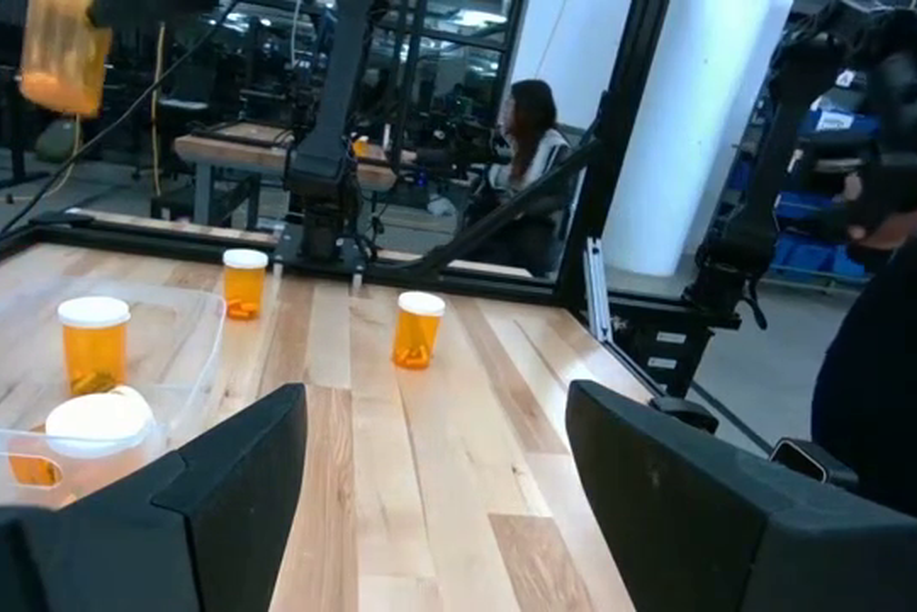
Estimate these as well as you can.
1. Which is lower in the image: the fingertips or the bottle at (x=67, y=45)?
In the image, the fingertips appear lower than the bottle at (x=67, y=45).
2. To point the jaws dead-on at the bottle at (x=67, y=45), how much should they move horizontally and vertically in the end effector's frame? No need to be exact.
To center the bottle at (x=67, y=45) on the tool axis, the gripper moves 202 mm to the left and 93 mm up.
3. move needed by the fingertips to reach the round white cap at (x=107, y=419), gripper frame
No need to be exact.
The fingertips will meet the round white cap at (x=107, y=419) after a gripper-frame move of 156 mm to the left, 90 mm down and 145 mm forward.
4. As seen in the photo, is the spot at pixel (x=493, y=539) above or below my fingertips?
The spot at pixel (x=493, y=539) appears below the fingertips in the photo.
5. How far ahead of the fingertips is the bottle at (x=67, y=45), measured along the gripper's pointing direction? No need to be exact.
The bottle at (x=67, y=45) lies ahead of the gripper tips, along the gripper axis, by 255 mm.
